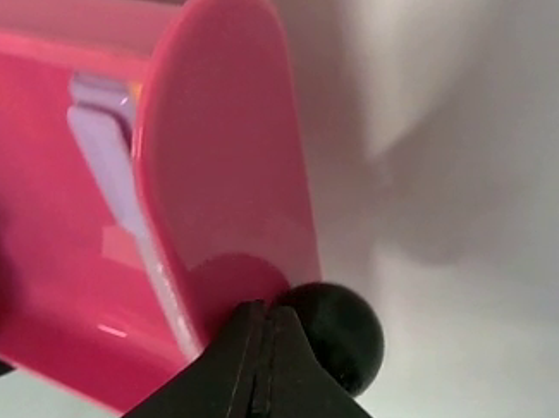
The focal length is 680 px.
Prompt: In this photo, does the spot at pixel <105, 245> lie less than 0.3 meters from the point the shot was taken from? Answer yes or no.
Response: Yes

Prompt: Camera-to-spot at pixel <539, 57> range, in m? Number only.
Response: 0.135

Prompt: What is the Euclidean distance between the spot at pixel <432, 117> and the spot at pixel <528, 136>, in m? Number only.
Response: 0.026

Prompt: depth of the spot at pixel <436, 363>
(Unit: m) Number only.
Response: 0.244

